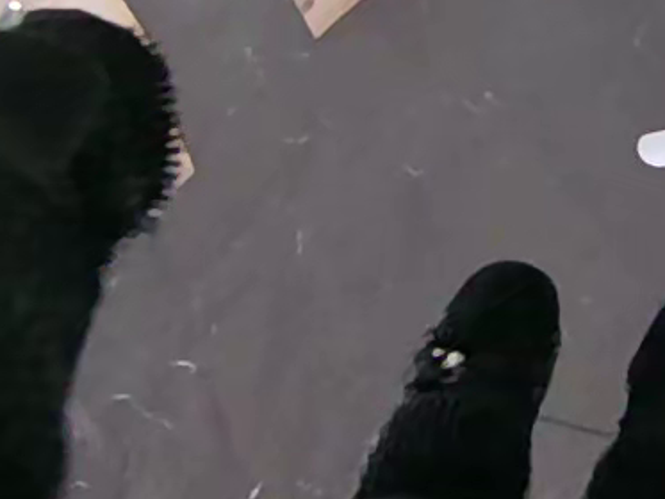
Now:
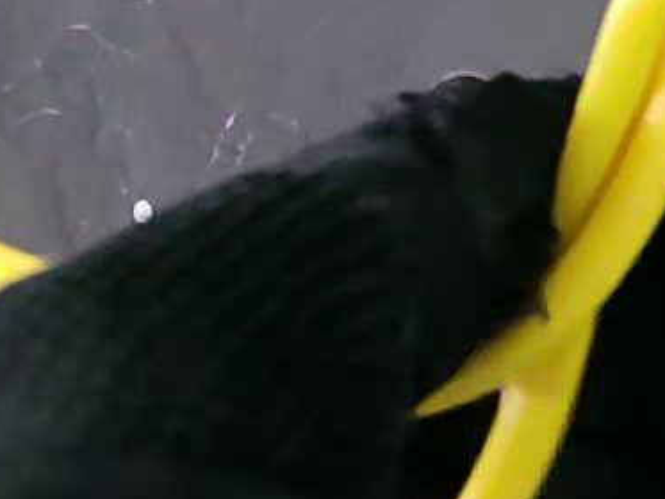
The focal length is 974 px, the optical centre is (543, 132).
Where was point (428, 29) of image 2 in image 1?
hidden
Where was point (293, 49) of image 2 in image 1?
[326, 411]
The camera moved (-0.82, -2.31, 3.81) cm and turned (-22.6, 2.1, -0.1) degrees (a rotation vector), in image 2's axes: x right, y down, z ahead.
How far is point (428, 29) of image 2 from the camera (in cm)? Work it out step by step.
In image 1: hidden, so can't triangulate
Estimated depth ~ 61.0 cm
